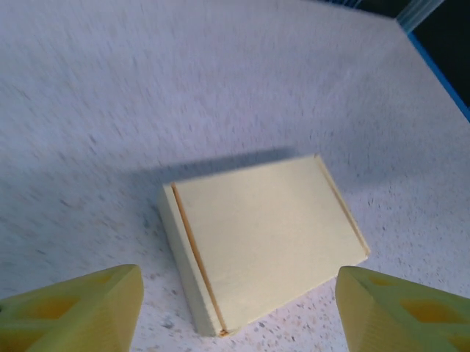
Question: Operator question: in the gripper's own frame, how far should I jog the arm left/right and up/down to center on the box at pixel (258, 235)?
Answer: Right 0.6 inches, down 2.3 inches

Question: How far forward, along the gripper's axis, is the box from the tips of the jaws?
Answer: 3.8 inches

